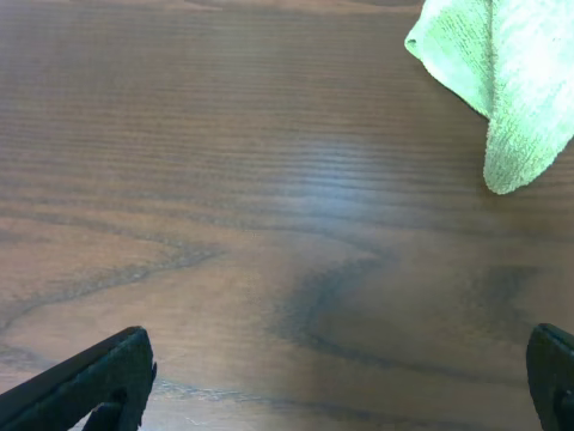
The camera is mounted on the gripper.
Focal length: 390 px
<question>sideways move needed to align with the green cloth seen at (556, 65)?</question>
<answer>Right 10.5 centimetres</answer>
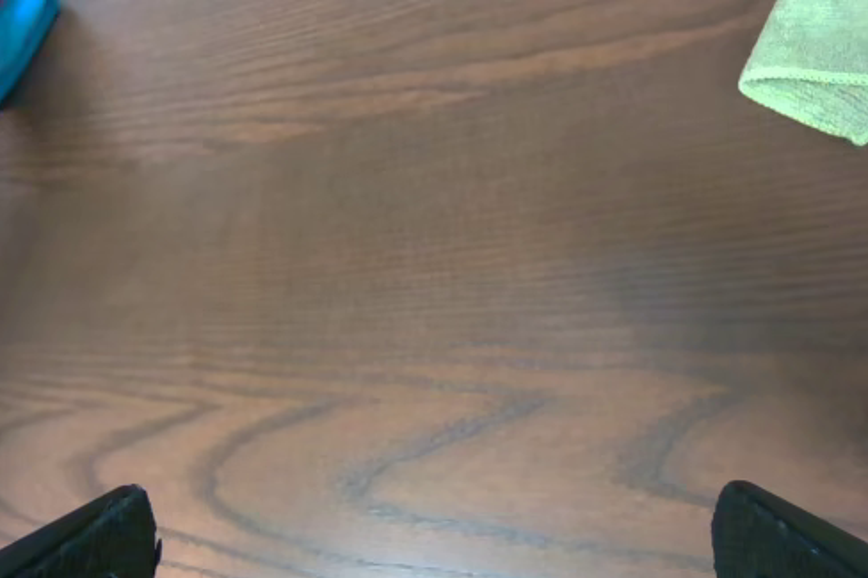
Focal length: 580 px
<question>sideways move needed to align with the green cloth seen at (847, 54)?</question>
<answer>Right 19.2 centimetres</answer>
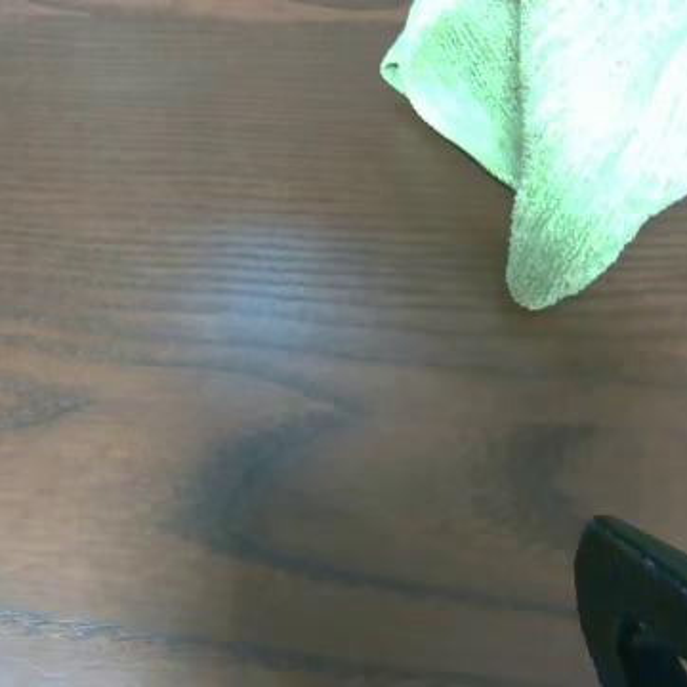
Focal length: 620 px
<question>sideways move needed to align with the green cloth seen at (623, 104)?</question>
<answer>Right 10.6 centimetres</answer>
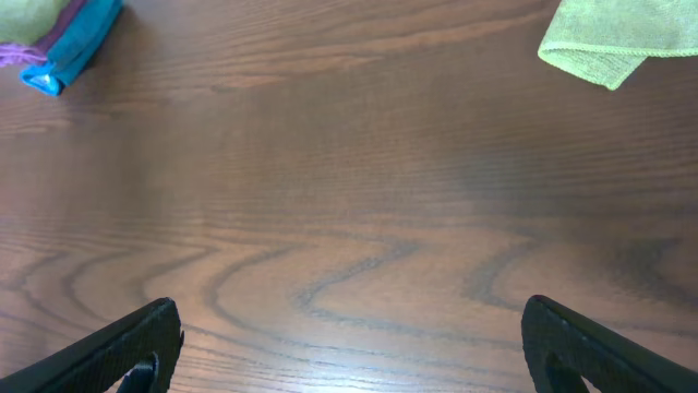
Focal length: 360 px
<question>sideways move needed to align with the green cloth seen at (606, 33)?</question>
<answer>Right 19.4 centimetres</answer>
